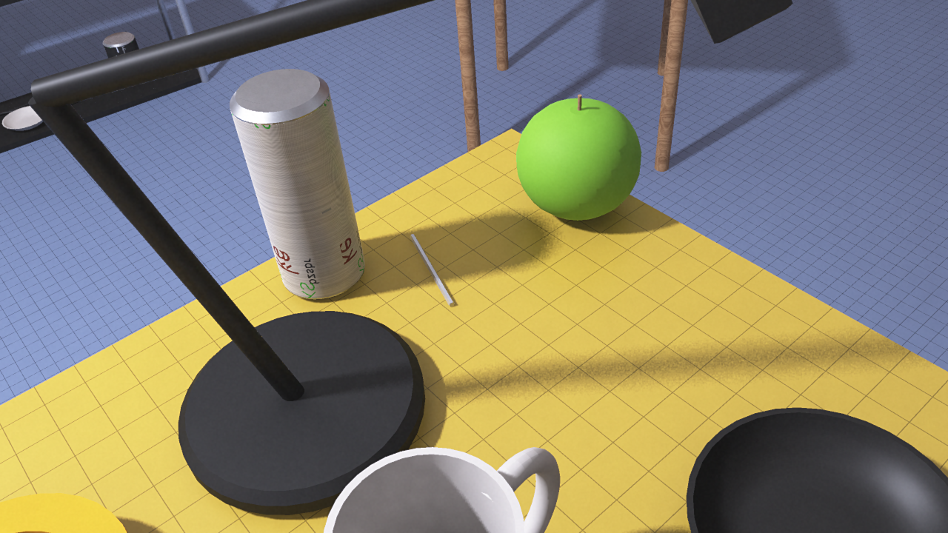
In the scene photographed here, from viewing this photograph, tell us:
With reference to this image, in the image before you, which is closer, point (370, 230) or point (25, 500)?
point (25, 500)

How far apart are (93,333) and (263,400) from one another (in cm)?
110.4

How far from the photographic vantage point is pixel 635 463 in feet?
1.330

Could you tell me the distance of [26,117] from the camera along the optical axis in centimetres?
191.3

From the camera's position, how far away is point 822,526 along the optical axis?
0.370 m

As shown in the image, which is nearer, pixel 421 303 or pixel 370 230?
pixel 421 303

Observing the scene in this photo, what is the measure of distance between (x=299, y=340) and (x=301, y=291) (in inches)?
1.97

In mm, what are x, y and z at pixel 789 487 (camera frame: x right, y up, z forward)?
(149, -104, 386)

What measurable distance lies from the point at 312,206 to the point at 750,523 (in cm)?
27.6

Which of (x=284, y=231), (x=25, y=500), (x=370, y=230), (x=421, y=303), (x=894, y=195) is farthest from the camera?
(x=894, y=195)

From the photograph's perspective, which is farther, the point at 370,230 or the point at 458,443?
the point at 370,230

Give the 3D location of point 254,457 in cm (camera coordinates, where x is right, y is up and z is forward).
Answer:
(-10.8, -9.3, 40.1)

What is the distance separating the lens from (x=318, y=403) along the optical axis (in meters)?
0.423

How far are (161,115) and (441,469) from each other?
5.952ft

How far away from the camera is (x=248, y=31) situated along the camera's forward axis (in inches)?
11.41

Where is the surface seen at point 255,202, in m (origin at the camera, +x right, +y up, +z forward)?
(-0.437, 0.128, 1.638)

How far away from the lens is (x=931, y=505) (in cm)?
36.3

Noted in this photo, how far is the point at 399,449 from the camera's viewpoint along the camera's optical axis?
40.6cm

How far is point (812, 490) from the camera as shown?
1.259ft

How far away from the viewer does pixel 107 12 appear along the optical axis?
7.761 feet

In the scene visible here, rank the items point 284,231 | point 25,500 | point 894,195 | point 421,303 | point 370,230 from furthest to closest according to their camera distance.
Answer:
point 894,195 > point 370,230 > point 421,303 > point 284,231 > point 25,500

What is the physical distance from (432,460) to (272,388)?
160 mm

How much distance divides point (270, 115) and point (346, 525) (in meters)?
0.219
